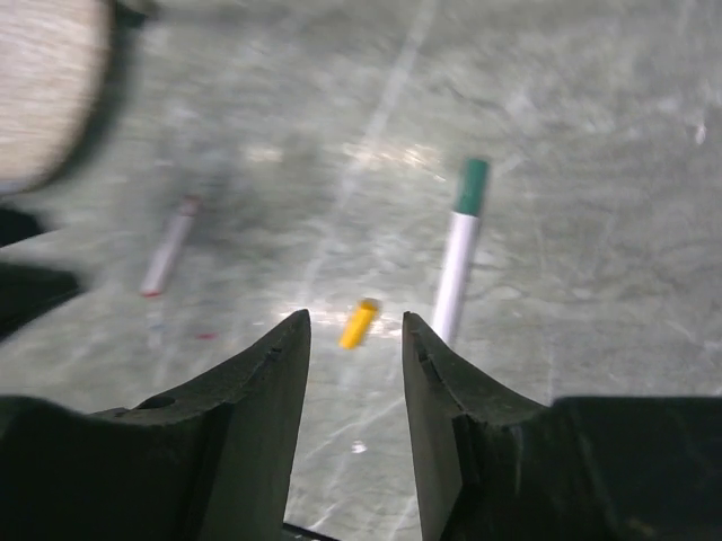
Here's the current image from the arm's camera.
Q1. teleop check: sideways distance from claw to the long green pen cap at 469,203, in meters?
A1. It's 0.061 m right.

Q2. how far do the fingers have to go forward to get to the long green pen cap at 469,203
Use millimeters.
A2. Around 107 mm to go.

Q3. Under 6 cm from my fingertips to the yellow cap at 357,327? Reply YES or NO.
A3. NO

